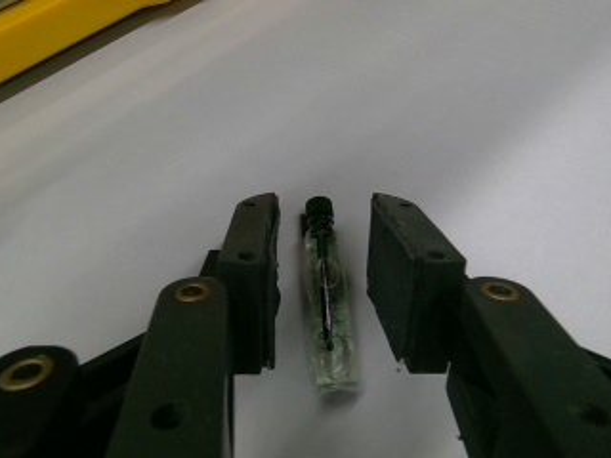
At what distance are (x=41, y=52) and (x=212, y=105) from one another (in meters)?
0.07

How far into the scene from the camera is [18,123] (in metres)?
0.15

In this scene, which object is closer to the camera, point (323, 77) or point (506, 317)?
point (506, 317)

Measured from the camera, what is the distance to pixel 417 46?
0.16m

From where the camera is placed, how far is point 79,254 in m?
0.12

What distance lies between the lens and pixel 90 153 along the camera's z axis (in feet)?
0.46

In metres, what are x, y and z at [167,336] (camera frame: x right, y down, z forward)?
(-0.020, 0.016, 0.060)

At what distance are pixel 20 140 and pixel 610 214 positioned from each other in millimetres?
194

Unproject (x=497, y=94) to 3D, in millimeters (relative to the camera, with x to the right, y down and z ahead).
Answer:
(69, -48, 149)

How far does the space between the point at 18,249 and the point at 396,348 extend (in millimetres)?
113

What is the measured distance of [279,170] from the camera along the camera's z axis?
13.5 cm

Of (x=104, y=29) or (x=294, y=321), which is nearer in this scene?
(x=294, y=321)

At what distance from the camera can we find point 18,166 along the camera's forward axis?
0.14 metres

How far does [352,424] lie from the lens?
0.10 meters

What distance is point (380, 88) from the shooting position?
15.2 cm

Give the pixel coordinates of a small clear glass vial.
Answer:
[329,306]

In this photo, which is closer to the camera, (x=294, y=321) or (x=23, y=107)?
(x=294, y=321)

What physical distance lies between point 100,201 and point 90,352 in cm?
4.8
